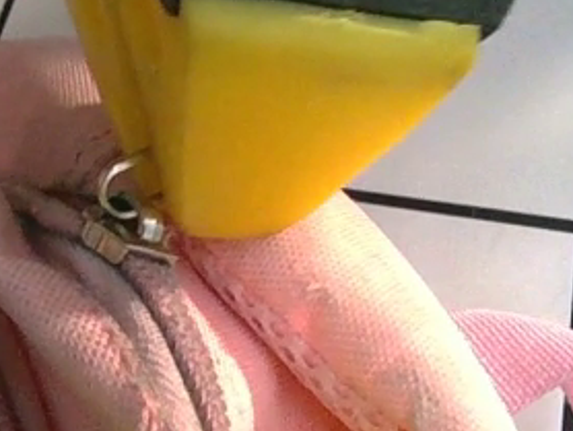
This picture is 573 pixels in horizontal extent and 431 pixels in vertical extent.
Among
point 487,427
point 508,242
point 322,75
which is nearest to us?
point 322,75

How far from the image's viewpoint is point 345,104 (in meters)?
0.081

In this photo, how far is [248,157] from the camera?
0.088 metres

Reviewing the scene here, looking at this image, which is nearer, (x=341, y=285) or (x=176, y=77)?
(x=176, y=77)

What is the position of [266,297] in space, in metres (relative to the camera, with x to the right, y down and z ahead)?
(-0.003, 0.011, 0.106)

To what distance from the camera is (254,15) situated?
7.0cm

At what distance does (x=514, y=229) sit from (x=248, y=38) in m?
0.180

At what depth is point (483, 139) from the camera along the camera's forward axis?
24.8 cm

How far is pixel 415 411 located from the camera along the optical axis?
0.100 m

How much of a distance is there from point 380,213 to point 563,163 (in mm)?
54

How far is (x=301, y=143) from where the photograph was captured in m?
0.087

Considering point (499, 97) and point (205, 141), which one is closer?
point (205, 141)

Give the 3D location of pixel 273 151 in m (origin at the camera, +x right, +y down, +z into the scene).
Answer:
(-0.002, -0.007, 0.088)

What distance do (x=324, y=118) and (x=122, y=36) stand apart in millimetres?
29

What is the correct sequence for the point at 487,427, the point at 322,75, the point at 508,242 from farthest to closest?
the point at 508,242
the point at 487,427
the point at 322,75

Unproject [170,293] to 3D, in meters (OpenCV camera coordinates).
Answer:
(-0.013, 0.009, 0.093)

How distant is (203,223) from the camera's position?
3.99 inches

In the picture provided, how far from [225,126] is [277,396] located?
42 mm

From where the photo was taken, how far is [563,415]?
0.709 ft

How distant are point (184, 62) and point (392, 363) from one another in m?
0.048

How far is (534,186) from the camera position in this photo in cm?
24.1
